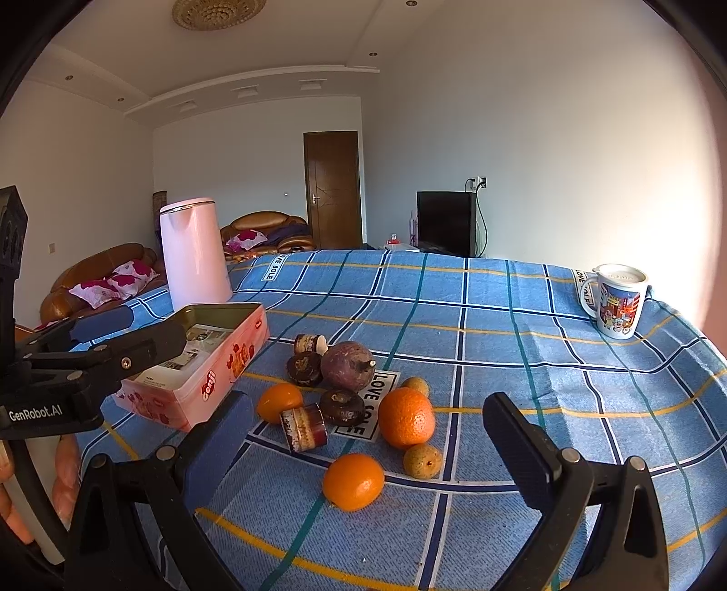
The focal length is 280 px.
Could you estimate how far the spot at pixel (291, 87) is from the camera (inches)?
116.7 inches
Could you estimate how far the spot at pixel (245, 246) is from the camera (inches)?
126.9 inches
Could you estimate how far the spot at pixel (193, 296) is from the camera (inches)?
18.1 inches
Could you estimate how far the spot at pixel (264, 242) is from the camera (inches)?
131.6 inches
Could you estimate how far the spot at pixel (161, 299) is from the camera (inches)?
19.4 inches
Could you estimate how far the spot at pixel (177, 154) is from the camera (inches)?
123.4 inches
